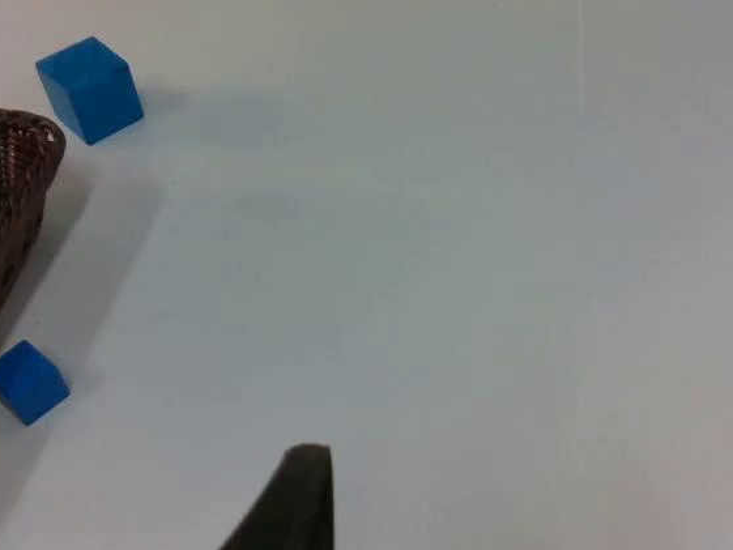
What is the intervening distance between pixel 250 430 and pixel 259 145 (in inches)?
9.61

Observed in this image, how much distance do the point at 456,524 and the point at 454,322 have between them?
130 millimetres

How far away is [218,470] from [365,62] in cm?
38.3

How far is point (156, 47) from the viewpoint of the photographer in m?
0.684

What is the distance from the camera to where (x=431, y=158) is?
0.589 m

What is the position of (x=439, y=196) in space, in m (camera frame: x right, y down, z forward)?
(0.052, -0.055, 0.562)

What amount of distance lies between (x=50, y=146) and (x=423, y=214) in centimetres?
24.3

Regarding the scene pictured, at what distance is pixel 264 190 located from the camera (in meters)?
0.567

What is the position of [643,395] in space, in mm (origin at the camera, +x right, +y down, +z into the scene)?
(157, 68, 453)

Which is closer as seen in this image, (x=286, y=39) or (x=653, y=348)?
(x=653, y=348)

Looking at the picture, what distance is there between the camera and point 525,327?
48.5cm

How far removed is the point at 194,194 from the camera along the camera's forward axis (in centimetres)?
56.5

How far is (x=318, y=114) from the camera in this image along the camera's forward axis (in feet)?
2.047

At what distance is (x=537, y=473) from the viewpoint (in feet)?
1.382

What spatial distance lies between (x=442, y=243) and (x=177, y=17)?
13.89 inches

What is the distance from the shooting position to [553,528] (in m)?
0.401

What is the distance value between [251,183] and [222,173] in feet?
0.081

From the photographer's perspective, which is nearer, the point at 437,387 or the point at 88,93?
the point at 437,387

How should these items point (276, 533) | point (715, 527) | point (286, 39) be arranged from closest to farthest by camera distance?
1. point (276, 533)
2. point (715, 527)
3. point (286, 39)

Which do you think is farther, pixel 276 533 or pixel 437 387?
pixel 437 387

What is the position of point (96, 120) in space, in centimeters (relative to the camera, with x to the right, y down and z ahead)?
(-19.9, -11.4, 59.2)

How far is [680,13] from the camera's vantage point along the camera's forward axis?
2.347 ft

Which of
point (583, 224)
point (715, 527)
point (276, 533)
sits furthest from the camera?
point (583, 224)
